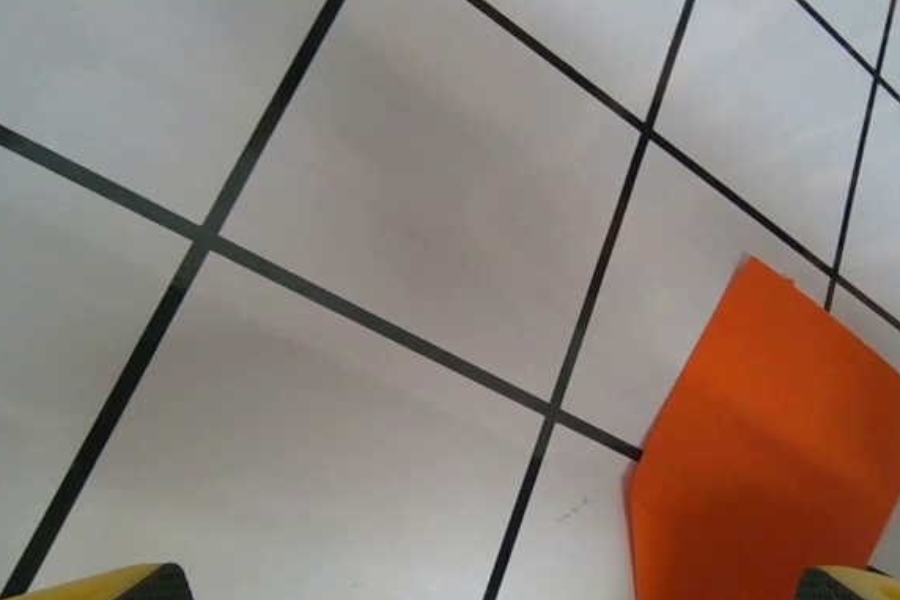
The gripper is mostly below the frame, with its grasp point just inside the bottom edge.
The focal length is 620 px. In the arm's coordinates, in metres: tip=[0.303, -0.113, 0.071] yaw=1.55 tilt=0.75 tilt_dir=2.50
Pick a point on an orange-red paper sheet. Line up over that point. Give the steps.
Orange-red paper sheet: pixel (789, 435)
Going straight down, the gripper lands at: (365, 540)
Error right in the picture ~ 0.152 m
Error up in the picture ~ 0.026 m
Picture right, in the arm's axes = (cos(yaw), sin(yaw)) = (cos(1.55), sin(1.55)) = (0.021, 1.000)
Picture up, in the arm's axes = (-sin(yaw), cos(yaw)) = (-1.000, 0.021)
Move = error right * picture right + error up * picture up = 0.152 * (0.021, 1.000) + 0.026 * (-1.000, 0.021) = (-0.023, 0.153) m
Goal = tip + move = (0.303, -0.113) + (-0.023, 0.153) = (0.280, 0.040) m
Length of the move = sqrt((-0.023)**2 + 0.153**2) = 0.155 m
Lined up already (within 0.02 m)? 0.155 >= 0.02, so no
